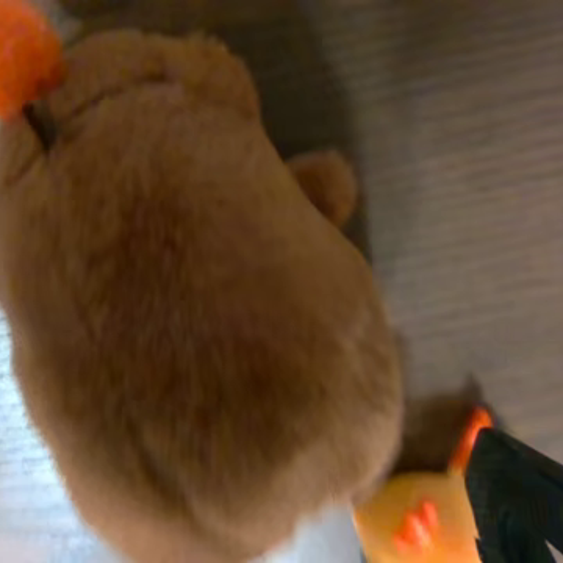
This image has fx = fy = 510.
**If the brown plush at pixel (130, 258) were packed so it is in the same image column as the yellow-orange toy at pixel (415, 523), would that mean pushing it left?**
no

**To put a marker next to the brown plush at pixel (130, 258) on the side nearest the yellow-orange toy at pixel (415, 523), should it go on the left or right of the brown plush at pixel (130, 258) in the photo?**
right

